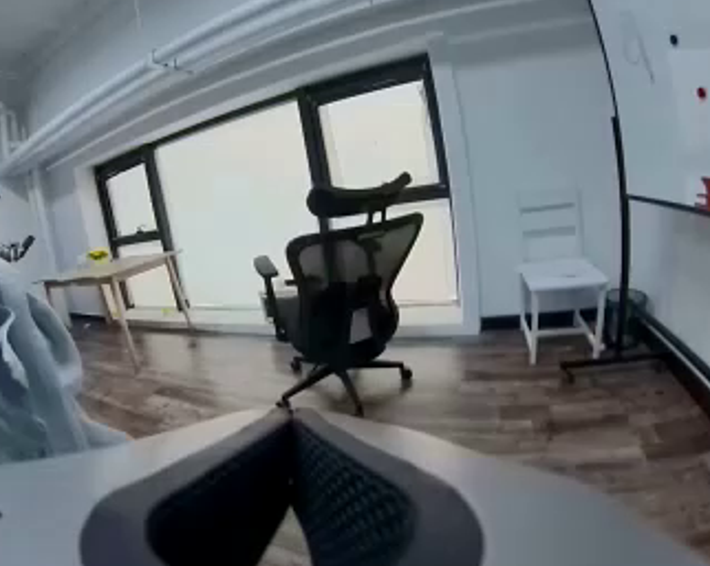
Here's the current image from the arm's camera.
[request] How far back is the spot at pixel [151, 307] relative to the garment near [9, 366], as seen by the camera?
[reply] ~10.0 feet.
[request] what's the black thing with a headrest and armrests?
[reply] an office chair
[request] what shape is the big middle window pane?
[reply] it's rectangular, though the lens makes it look a bit slanted.
[request] Estimate the depth separation of the spot at pixel [195, 78] relative to the spot at pixel [554, 42].
[reply] ~1.6 feet.
[request] camera to the spot at pixel [212, 294] distance pls
[reply] ~9.6 feet.
[request] What's the distance from my viewpoint to the chair near [347, 300]?
[reply] ~4.1 feet.
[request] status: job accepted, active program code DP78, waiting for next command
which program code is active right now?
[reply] the active program code is DP78.
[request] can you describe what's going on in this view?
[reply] it's a bright room with pale walls, wide dark-framed windows and a wood-look floor. there's furniture spread around, including a black office chair in the middle, a wooden table on the left and a white chair on the right. the gripper's dark fingers are at the bottom, and some pale fabric is at the left edge.
